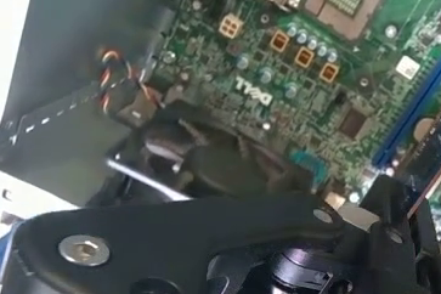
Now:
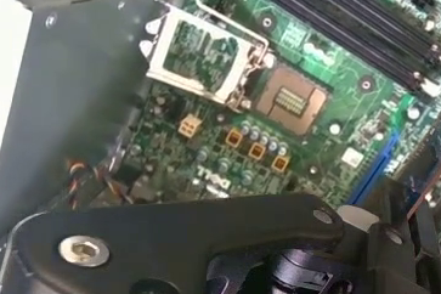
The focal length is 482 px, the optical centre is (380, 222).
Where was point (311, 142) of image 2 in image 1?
[363, 49]
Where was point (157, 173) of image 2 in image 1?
[191, 86]
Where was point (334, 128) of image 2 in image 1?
[390, 31]
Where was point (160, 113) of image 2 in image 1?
[199, 11]
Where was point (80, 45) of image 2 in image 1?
out of view
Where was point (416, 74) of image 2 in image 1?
out of view
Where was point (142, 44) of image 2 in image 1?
out of view
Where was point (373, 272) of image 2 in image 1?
on the gripper
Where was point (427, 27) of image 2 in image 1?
out of view
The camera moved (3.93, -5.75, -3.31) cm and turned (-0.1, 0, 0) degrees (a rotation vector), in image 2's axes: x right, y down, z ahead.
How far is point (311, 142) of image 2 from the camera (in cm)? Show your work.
Match in image 1: (363, 49)
Lens distortion: small
Corrected for the turn = (363, 49) rotated by (0.1, 0, 0) degrees = (363, 48)
Parallax in y = 48 - 142 = -94 px
Pixels from centre = 48 - 222 = -174 px
Depth = (focal length · move down - pixels from centre · move ahead) / parallax = (482 · (-5.75) - (-174) · (-3.31)) / (-94) = (-2771.5 - 575.94) / (-94) = -3347.44 / (-94) = 35.6 cm
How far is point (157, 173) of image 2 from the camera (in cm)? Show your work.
Match in image 1: (191, 86)
Lens distortion: small
Corrected for the turn = (191, 86) rotated by (0.1, 0, 0) degrees = (191, 85)
Parallax in y = 85 - 173 = -88 px
Pixels from centre = 85 - 222 = -137 px
Depth = (focal length · move down - pixels from centre · move ahead) / parallax = (482 · (-5.75) - (-137) · (-3.31)) / (-88) = (-2771.5 - 453.47) / (-88) = -3224.97 / (-88) = 36.6 cm
